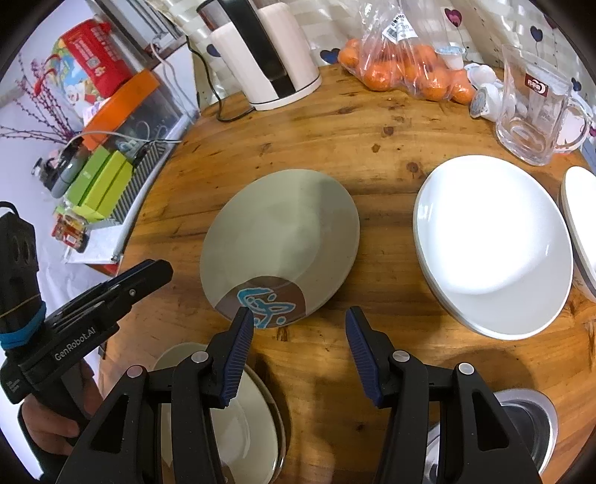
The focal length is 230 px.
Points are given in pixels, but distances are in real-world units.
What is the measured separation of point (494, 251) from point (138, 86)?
0.74 m

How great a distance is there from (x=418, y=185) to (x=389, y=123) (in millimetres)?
102

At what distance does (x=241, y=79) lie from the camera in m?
0.29

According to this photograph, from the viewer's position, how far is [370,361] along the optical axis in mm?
76

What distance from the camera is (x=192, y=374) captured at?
0.07m

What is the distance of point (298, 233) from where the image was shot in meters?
0.19

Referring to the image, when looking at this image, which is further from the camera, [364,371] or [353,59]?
[353,59]

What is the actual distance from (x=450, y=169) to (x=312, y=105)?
0.27 m

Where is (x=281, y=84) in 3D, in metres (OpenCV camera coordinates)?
(-0.025, -0.264, 0.289)

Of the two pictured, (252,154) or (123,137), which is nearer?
(252,154)

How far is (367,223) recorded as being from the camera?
182 mm

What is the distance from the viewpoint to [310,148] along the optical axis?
24.8 cm

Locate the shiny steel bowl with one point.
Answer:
(529, 421)

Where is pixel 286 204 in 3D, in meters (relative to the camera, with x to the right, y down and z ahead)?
(-0.010, -0.044, 0.208)

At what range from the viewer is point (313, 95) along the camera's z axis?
0.31 meters

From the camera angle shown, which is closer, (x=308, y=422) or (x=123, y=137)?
(x=308, y=422)

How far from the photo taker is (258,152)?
0.28 metres

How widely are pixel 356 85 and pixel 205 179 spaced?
28.2cm
